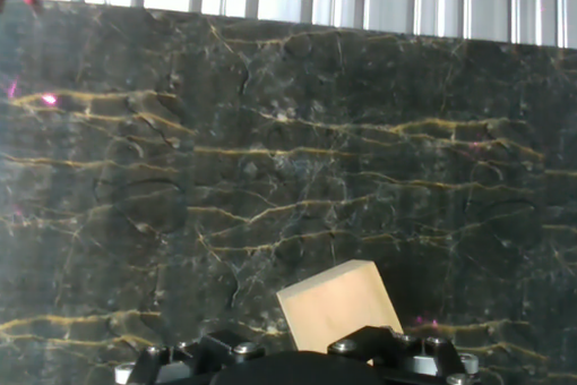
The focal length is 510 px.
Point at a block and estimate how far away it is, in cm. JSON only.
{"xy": [335, 305], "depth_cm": 29.7}
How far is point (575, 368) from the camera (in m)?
0.375
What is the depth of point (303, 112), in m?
0.369
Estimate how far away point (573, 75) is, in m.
0.403
